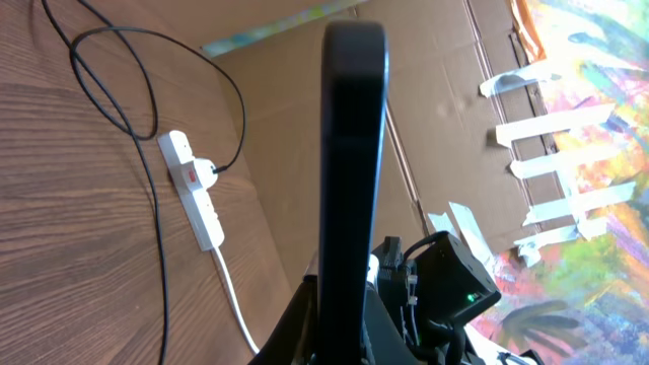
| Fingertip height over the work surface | 10 inches |
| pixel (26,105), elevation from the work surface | 0 inches |
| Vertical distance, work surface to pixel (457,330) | 13 inches |
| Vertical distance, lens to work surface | 11 inches |
